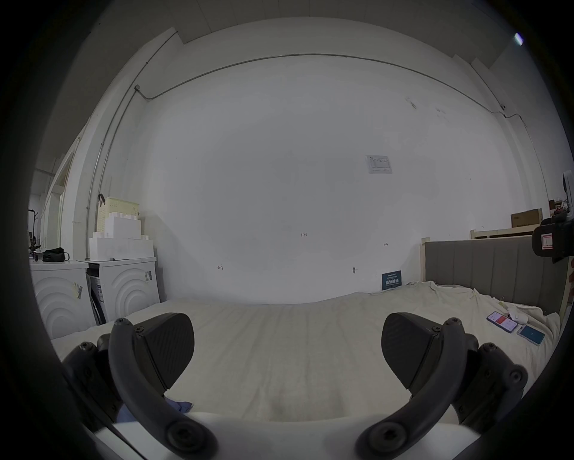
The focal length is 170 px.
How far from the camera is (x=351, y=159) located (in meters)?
1.190

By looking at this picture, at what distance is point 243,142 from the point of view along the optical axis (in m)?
1.268

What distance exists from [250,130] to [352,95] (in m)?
1.063

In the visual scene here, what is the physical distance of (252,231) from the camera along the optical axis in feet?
3.943

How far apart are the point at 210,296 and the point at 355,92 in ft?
7.526

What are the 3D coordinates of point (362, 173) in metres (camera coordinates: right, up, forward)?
(0.576, 0.438, 1.176)

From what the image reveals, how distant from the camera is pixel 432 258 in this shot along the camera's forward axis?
0.903 metres

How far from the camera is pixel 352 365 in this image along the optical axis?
1.263 ft

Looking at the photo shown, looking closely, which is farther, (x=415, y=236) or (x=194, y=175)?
(x=194, y=175)

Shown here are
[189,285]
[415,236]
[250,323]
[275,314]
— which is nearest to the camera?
[250,323]

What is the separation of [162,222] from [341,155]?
1.642m

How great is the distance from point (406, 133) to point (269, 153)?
1.295 meters

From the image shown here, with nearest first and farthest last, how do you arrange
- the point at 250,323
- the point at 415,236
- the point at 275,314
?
the point at 250,323 → the point at 275,314 → the point at 415,236

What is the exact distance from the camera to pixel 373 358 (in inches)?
15.58

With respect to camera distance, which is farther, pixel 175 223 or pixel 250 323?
pixel 175 223

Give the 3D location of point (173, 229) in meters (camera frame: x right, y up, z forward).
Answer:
(-0.988, 0.006, 1.259)

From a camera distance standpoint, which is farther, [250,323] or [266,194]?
[266,194]

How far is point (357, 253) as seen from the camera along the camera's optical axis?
1.138 m

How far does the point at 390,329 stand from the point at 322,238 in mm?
1106

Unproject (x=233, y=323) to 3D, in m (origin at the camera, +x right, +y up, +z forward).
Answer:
(-0.278, -0.479, 0.758)

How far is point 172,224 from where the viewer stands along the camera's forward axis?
4.144 feet

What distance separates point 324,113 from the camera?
48.60 inches

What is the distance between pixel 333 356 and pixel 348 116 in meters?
1.668
